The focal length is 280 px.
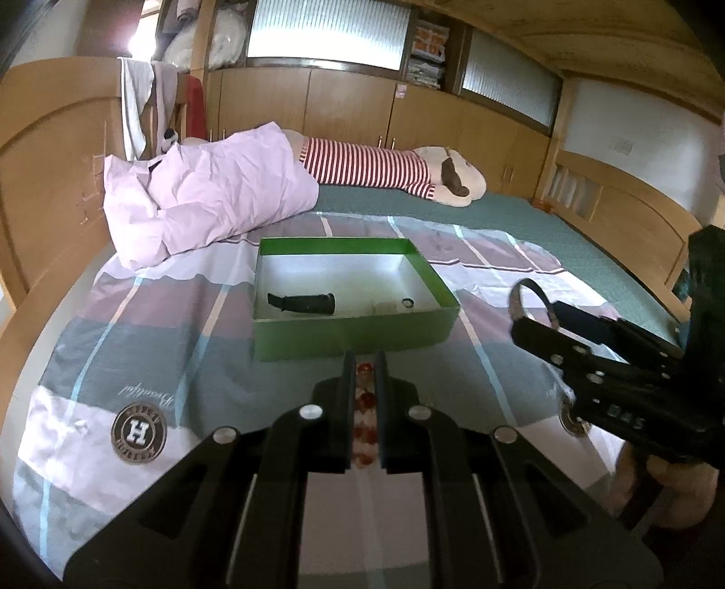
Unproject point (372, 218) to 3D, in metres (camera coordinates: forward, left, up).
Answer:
(0.755, -0.027, 0.191)

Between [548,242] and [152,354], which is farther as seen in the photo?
[548,242]

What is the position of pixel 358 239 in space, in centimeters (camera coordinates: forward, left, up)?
(49.3, 0.8, 8.6)

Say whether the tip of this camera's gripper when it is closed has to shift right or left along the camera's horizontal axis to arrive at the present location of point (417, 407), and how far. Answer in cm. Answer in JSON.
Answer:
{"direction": "right", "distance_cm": 1.7}

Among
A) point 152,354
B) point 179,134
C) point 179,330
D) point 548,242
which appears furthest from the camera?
point 548,242

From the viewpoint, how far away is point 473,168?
3.561 feet

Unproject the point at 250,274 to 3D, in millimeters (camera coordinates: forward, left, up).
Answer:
(472, 202, 23)

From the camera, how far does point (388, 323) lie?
1.126 ft

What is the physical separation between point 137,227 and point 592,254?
1.588 metres

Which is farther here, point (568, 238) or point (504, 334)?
point (568, 238)

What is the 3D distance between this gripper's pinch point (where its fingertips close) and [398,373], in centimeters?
24.0

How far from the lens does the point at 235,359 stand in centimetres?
32.4

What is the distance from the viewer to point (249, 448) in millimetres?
68

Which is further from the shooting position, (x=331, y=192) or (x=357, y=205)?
(x=331, y=192)

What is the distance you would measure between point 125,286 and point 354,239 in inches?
17.69

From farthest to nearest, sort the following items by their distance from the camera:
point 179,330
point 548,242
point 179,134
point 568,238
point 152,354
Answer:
point 568,238 → point 548,242 → point 179,134 → point 179,330 → point 152,354

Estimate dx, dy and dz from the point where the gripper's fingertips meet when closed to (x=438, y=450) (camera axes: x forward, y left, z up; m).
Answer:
(-0.068, -0.020, -0.008)

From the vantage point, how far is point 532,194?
1493mm

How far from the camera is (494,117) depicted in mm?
1156

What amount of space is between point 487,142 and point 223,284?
4.714 ft

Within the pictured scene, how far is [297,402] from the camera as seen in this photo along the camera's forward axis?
0.969 ft

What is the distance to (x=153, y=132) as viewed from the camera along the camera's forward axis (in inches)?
21.20

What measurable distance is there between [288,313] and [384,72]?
1.221 meters

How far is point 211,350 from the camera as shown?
326mm

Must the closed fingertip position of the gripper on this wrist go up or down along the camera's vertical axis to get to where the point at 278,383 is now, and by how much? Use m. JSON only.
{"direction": "down", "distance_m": 0.080}

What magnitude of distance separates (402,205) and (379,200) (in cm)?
8.2

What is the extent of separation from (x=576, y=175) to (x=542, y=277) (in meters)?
1.109
